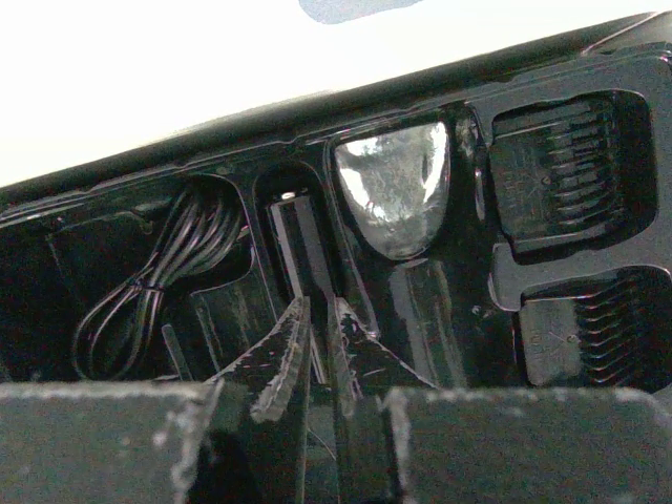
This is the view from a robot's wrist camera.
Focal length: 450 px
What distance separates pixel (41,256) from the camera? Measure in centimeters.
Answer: 18.1 cm
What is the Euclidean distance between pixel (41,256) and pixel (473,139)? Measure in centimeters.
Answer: 17.4 cm
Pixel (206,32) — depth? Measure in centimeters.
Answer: 13.2 cm
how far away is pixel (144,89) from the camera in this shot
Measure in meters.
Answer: 0.133 m
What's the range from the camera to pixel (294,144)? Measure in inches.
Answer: 5.7 in
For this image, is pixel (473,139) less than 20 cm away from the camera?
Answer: yes
